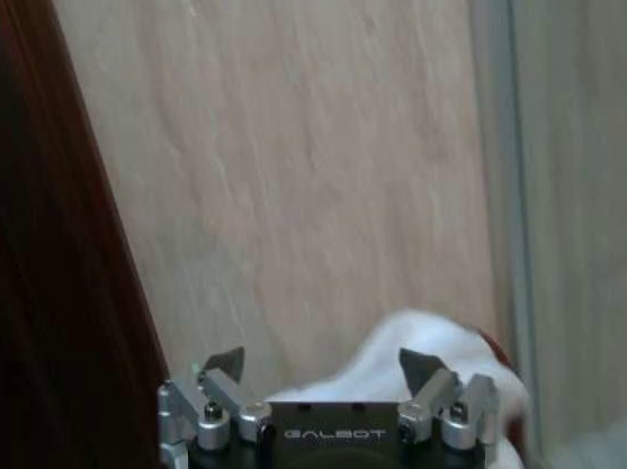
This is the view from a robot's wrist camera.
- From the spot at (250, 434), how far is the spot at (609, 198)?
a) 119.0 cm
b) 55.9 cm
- b
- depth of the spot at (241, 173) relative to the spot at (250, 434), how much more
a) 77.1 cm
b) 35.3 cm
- b
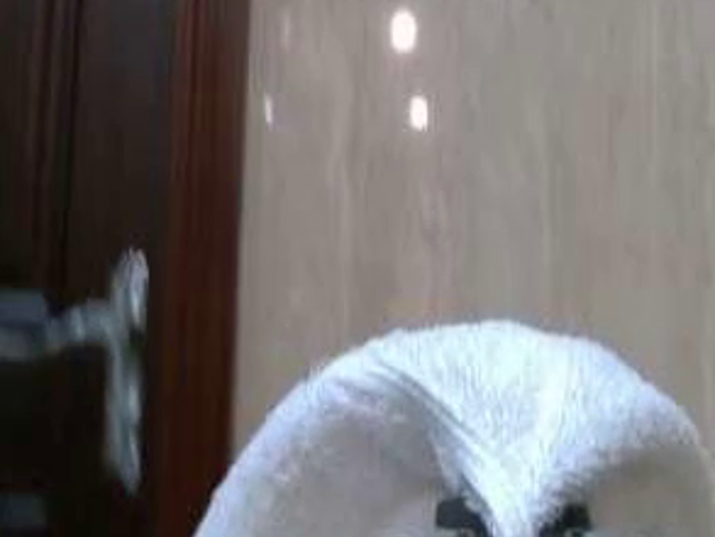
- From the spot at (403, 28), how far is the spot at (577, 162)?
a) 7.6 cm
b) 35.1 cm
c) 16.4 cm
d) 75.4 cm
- c
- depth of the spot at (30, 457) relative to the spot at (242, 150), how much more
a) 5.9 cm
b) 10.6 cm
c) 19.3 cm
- b
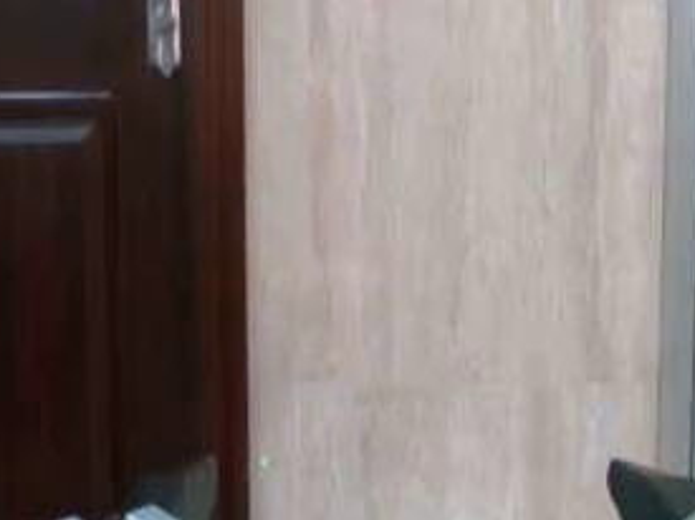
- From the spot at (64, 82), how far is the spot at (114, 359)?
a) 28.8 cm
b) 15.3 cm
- a
